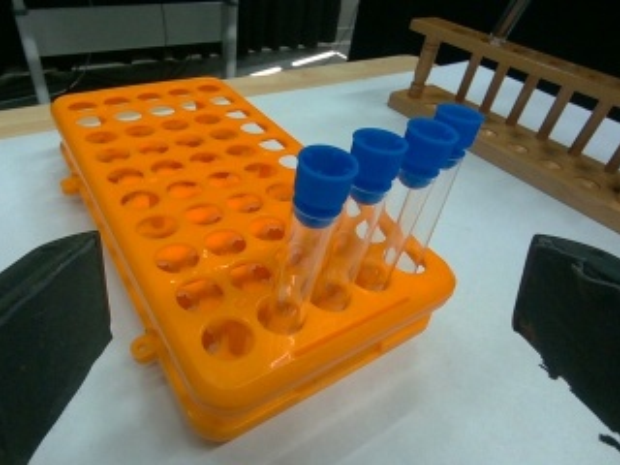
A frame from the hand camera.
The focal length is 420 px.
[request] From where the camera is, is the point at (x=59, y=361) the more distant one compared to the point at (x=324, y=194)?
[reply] no
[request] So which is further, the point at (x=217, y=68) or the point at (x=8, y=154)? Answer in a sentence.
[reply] Out of the point at (x=217, y=68) and the point at (x=8, y=154), the one further from the camera is the point at (x=217, y=68).
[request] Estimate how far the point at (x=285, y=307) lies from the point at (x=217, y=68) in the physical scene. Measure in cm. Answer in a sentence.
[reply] As the crow flies, the point at (x=217, y=68) to the point at (x=285, y=307) is 216.2 cm.
